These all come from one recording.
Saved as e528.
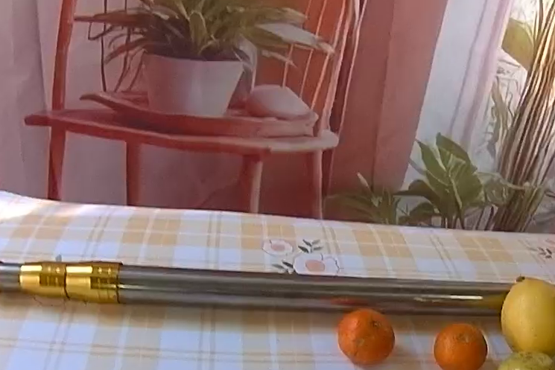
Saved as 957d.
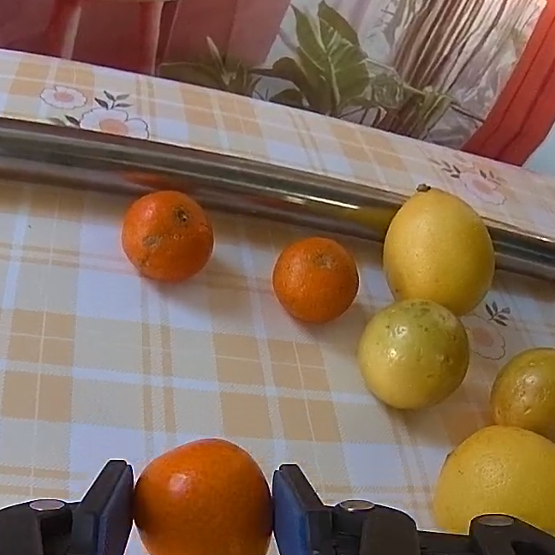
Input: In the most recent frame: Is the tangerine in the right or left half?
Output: left
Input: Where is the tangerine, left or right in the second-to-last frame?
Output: right
